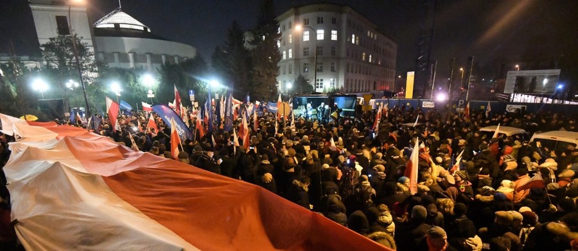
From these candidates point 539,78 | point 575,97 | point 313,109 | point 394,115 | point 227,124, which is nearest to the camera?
point 227,124

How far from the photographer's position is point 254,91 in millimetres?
38938

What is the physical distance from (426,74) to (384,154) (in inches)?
913

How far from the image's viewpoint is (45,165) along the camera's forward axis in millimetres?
4094

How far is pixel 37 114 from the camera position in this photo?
1973 centimetres

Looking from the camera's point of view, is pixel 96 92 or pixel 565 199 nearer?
pixel 565 199

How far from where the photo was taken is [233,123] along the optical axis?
12258 millimetres

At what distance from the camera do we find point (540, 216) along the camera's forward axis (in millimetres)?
3670

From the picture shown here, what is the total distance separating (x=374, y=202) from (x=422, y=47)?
91.0ft

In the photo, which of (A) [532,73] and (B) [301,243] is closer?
(B) [301,243]

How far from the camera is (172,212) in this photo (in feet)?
10.1

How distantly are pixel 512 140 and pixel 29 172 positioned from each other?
38.2 feet

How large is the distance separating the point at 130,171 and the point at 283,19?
202 feet

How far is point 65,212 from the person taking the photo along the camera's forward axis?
2900 millimetres

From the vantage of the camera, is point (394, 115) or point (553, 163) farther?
point (394, 115)

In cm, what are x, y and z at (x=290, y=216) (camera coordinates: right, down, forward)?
(2, 105, 287)

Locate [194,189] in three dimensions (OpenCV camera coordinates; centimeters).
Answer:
(-131, 89, 346)

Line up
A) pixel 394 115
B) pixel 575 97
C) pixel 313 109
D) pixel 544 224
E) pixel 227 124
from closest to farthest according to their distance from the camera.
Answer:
pixel 544 224 < pixel 227 124 < pixel 394 115 < pixel 313 109 < pixel 575 97

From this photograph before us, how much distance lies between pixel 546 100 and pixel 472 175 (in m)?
27.9

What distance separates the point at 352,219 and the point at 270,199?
1104mm

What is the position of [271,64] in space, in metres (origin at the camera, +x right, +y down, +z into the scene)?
(-2.75, -9.44, 38.50)

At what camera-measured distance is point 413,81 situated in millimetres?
25422

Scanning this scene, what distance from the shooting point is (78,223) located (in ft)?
8.93
